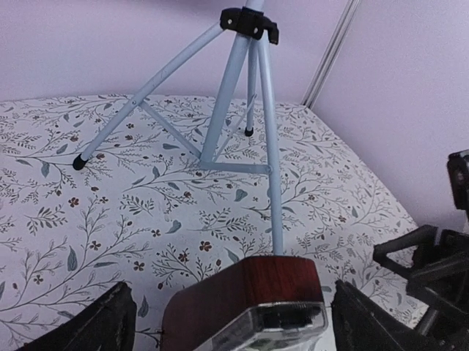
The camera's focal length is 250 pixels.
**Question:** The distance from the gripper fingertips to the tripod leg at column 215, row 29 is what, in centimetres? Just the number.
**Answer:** 26.2

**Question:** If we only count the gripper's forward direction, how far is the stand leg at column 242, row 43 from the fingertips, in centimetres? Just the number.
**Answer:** 23.6

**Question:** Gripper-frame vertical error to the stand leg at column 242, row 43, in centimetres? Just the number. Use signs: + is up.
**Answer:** 10.9

